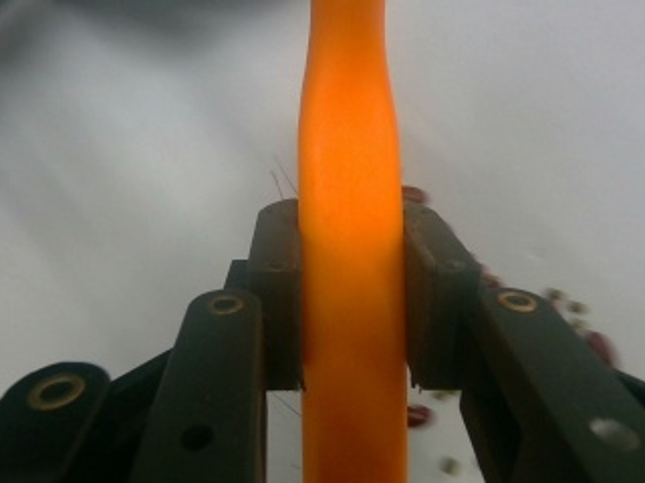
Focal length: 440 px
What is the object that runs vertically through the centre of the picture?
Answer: It is a smooth orange bar that resembles the handle of a tool or utensil.
Would you say pixel (188, 93) lies more than 8.5 centimetres from where the camera is? Answer in JSON.
Answer: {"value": true}
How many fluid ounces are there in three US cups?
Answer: There are 24 US fluid ounces in three US cups.
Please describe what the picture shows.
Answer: The picture shows a dark gripper holding a smooth orange, handle-like object above a pale surface on which small reddish and greenish pieces are scattered.
Measure the handle seen at (349, 250) to pixel (476, 343), straight line. Report lengths in cm. Answer in JSON.
Answer: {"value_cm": 2.6}
From the camera, how far is the handle seen at (349, 250)? Report lengths in cm. Answer in JSON.
Answer: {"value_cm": 7.6}
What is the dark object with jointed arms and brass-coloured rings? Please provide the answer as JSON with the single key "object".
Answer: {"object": "robotic gripper"}
What is the distance between the camera and pixel (512, 212)? Report lengths in cm. Answer in JSON.
Answer: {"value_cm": 18.1}
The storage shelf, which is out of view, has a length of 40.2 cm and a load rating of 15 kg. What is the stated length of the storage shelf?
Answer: 40.2 cm
